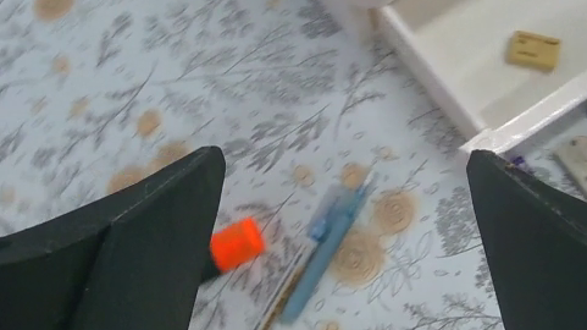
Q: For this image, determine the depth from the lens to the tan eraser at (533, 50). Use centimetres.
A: Approximately 33.9 centimetres.
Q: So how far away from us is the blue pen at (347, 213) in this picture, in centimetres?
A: 33.4 centimetres from the camera.
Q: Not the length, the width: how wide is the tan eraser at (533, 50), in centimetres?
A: I'd put it at 3.4 centimetres.
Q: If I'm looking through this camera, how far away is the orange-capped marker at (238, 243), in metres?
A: Roughly 0.332 metres from the viewpoint.
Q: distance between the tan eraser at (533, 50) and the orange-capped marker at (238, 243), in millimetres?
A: Estimated: 248 millimetres.
